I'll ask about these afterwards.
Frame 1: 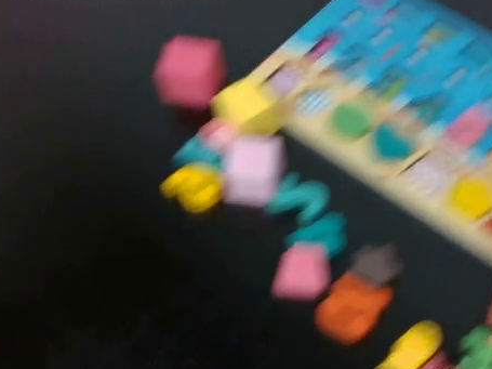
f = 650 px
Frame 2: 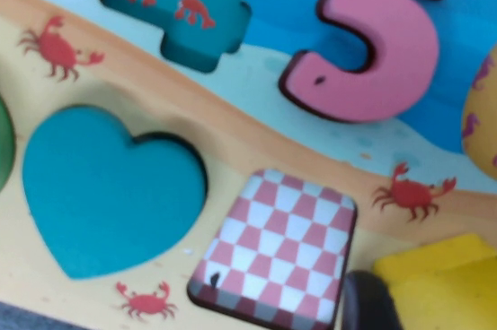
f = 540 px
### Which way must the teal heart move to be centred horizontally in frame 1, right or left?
left

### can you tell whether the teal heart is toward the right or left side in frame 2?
left

